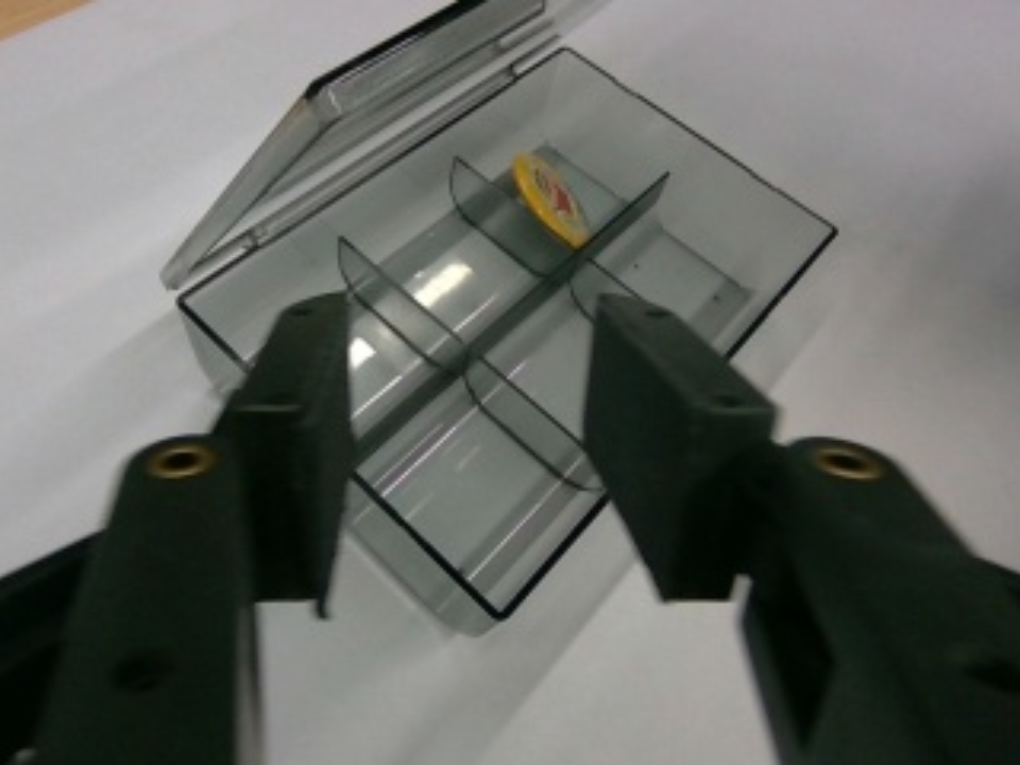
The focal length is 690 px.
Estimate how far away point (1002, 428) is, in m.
0.258
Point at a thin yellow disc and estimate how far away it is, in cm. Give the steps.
Position in the image: (540, 183)
Endpoints: (513, 159), (587, 233)
Apparent span = √((587 - 513)² + (233 - 159)²) = 105 px
Real span ≈ 4.0 cm
Depth = focal length × real span / apparent span = 690 × 4.0 / 105 = 26.3 cm
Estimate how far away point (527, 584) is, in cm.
16.5
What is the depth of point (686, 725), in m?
0.196
